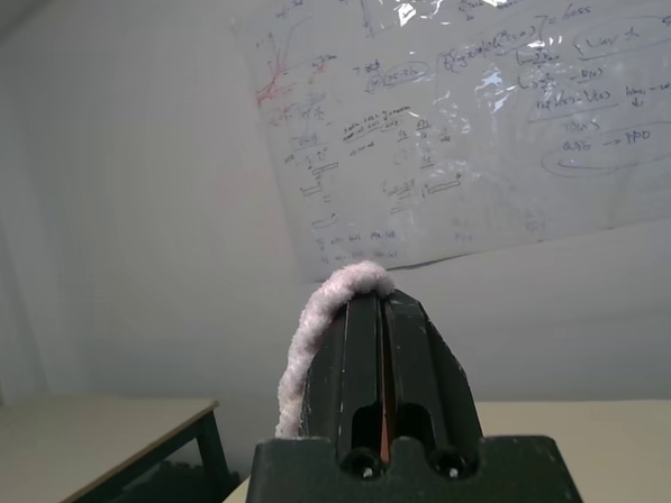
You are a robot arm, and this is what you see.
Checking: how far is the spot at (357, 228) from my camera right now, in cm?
124.4
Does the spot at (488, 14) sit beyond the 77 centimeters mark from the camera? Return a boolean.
true
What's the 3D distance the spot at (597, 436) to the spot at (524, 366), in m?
0.444
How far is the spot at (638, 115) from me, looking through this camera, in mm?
952
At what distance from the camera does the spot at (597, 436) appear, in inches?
27.8
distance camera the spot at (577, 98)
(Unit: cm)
98.8
